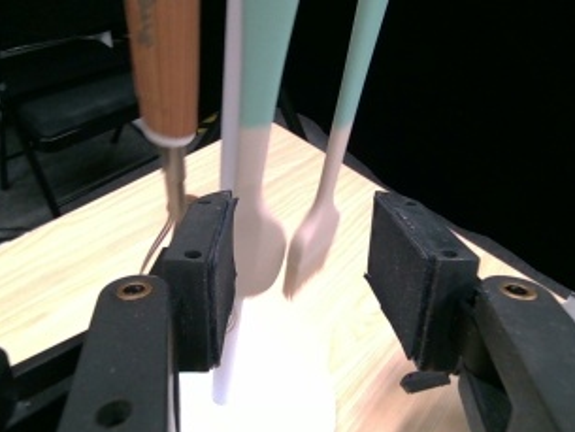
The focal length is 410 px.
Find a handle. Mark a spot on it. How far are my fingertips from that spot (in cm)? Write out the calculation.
Where the fingertips would meet: at (313, 234), depth ≈ 11.2 cm
Handle: at (161, 21), depth ≈ 11.3 cm
Forward = object depth − fingertip depth = 11.3 − 11.2 = 0.1 cm
Right of the fingertips ≈ -4.2 cm
Down from the fingertips ≈ -5.9 cm
Total distance = √(forward² + right² + down²) = √(0.1² + (-4.2)² + (-5.9)²) = 7.2 cm
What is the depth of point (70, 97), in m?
1.05
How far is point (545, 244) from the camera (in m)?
1.19
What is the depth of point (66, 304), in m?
0.42
